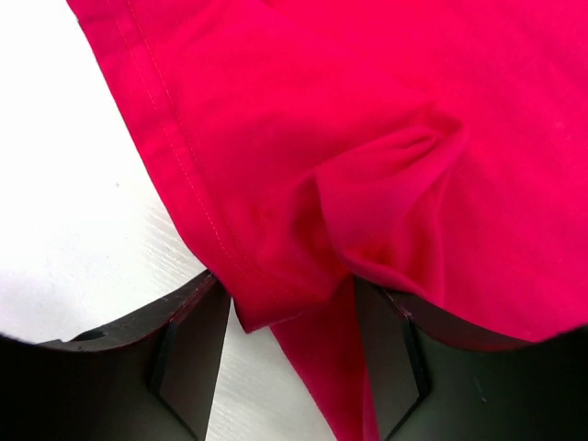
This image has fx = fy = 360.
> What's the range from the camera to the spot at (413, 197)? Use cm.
13.9 cm
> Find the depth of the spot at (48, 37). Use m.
0.159 m
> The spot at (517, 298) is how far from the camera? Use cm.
14.6 cm
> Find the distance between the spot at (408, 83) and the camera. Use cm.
14.6 cm
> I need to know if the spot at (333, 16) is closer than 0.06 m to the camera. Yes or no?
no
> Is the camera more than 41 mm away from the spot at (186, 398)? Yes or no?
yes
